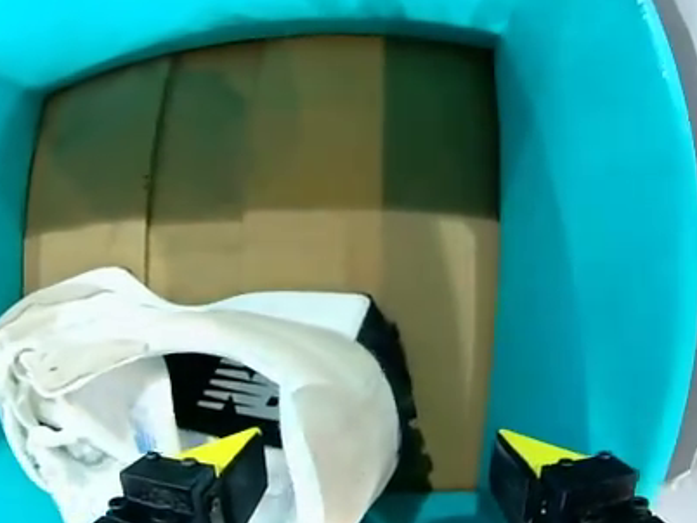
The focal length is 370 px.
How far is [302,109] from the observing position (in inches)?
8.00

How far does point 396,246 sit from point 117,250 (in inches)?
7.04

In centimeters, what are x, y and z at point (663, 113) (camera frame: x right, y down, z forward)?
(8.0, -4.2, 6.3)

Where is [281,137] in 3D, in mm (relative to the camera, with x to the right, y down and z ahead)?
(-39, -72, 204)

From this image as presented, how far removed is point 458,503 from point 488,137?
0.219 metres

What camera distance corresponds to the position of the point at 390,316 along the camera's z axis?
0.197 m

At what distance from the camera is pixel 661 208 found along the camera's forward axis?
0.223 feet

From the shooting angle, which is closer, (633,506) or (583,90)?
(633,506)

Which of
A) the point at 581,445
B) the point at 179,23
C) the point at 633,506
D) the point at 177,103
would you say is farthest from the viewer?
the point at 177,103

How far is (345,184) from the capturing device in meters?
0.201

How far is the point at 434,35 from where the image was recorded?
192 mm

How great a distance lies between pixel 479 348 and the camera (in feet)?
0.636

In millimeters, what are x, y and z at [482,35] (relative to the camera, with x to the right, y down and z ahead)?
(77, -140, 182)

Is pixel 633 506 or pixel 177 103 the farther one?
pixel 177 103

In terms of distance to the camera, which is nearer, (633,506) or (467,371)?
(633,506)

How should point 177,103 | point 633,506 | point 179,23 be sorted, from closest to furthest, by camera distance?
point 633,506 → point 179,23 → point 177,103

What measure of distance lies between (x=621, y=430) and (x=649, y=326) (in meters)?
0.032

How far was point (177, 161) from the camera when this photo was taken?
0.207 m

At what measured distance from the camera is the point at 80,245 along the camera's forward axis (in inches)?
8.27

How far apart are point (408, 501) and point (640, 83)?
0.229 metres

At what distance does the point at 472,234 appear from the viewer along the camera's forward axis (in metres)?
0.196

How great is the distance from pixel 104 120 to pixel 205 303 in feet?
0.531

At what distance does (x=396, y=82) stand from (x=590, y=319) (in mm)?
169
